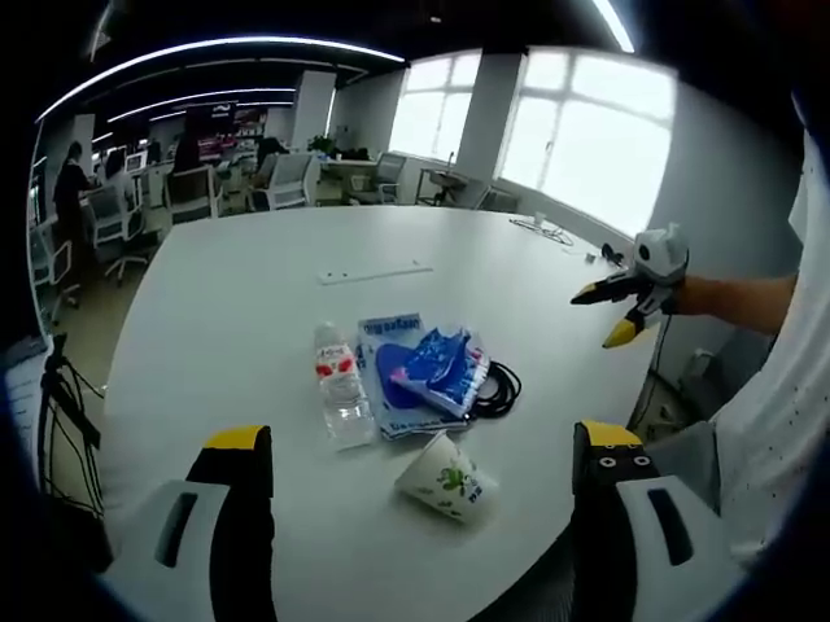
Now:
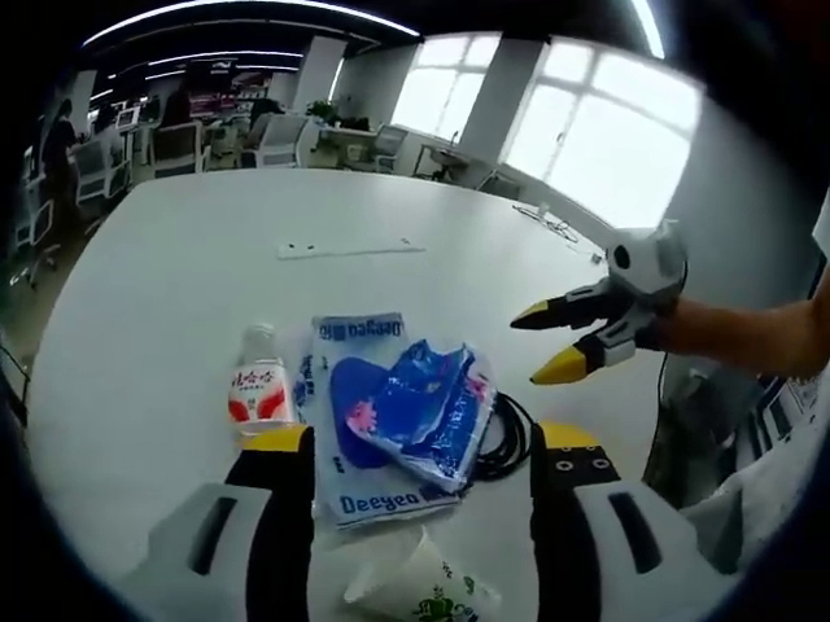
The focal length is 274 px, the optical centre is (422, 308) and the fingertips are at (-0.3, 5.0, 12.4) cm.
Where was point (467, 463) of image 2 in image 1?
[469, 400]
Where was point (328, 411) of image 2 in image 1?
[376, 376]
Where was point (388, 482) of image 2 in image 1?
[419, 415]
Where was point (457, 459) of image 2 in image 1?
[462, 396]
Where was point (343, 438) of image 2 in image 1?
[387, 391]
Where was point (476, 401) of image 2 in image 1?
[474, 364]
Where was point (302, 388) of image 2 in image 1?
[358, 364]
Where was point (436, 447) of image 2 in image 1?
[448, 391]
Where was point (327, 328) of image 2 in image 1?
[369, 327]
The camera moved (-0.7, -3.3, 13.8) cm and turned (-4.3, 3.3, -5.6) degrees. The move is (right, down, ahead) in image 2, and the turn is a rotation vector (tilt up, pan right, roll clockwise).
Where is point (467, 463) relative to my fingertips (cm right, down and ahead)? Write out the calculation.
Same point in image 1: (469, 400)
Lens distortion: too large to triangulate
Estimated depth: about 19.3 cm
Right of the camera: about 3.6 cm
Down from the camera: about 12.5 cm
From the fingertips = (right, down, depth) - fingertips = (3.6, 12.5, 19.3) - (-0.3, 5.0, 12.4) = (3.9, 7.5, 6.9) cm
Is that point where the fingertips would close? no
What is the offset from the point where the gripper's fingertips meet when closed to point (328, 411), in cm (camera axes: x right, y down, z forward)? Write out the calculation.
Same point in image 1: (376, 376)
Lens distortion: too large to triangulate
Estimated depth: about 21.6 cm
Right of the camera: about -8.2 cm
Down from the camera: about 9.0 cm
From the fingertips = (right, down, depth) - fingertips = (-8.2, 9.0, 21.6) - (-0.3, 5.0, 12.4) = (-7.9, 4.0, 9.2) cm
Is that point where the fingertips would close? no
